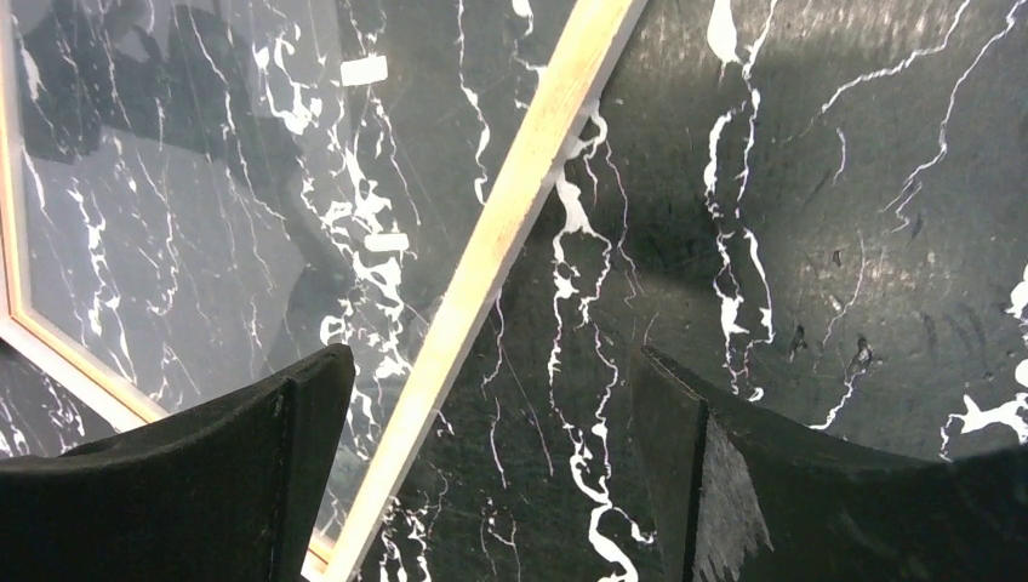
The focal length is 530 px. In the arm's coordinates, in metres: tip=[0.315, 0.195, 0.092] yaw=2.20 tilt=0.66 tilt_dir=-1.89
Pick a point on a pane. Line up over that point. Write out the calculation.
Pane: pixel (251, 187)
Spot straight below the gripper: (571, 279)
Offset right in the picture ≈ -0.168 m
Offset up in the picture ≈ 0.029 m
Picture right, in the arm's axes = (cos(yaw), sin(yaw)) = (cos(2.20), sin(2.20)) = (-0.589, 0.808)
Picture up, in the arm's axes = (-sin(yaw), cos(yaw)) = (-0.808, -0.589)
Move = offset right × picture right + offset up × picture up = -0.168 × (-0.589, 0.808) + 0.029 × (-0.808, -0.589) = (0.076, -0.153) m
Goal = tip + move = (0.315, 0.195) + (0.076, -0.153) = (0.391, 0.042) m
Length of the move = √(0.076² + (-0.153)²) = 0.171 m
Lined up before the move (within 0.02 m)? 0.171 ≥ 0.02, so no
